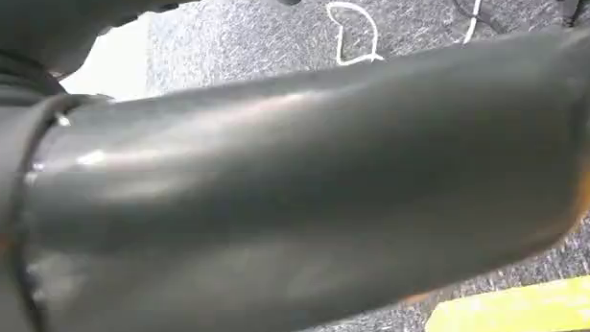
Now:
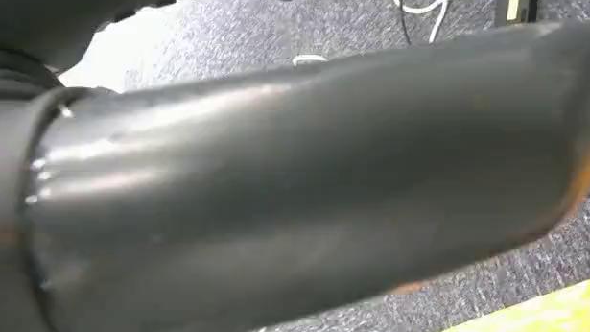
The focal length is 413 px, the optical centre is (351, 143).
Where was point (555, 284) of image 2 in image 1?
[580, 270]
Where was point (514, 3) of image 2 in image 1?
out of view
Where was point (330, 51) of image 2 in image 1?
out of view
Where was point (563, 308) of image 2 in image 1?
[585, 295]
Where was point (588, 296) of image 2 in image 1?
out of view
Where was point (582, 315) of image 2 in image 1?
out of view
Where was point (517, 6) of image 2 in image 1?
out of view
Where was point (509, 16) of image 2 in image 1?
out of view
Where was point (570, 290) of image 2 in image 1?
out of view
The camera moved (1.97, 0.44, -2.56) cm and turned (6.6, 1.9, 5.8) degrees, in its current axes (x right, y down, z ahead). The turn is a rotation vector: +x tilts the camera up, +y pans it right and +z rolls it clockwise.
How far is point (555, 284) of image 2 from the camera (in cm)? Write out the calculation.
In image 1: (580, 270)
Lens distortion: small
With the camera's turn undone = (580, 270) rotated by (-6.6, -1.9, -5.8) degrees = (585, 297)
Disparity in x = 585 - 555 = 30 px
Pixels from centre = 585 - 351 = 234 px
Depth = (focal length * move right - pixels from centre * move ahead) / disparity = (413 * 1.97 - 234 * (-2.56)) / 30 = (813.61 - (-599.04)) / 30 = 1412.65 / 30 = 47.1 cm
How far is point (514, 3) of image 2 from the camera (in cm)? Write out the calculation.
In image 1: out of view, so can't triangulate
Depth by eye ≈ 53.8 cm
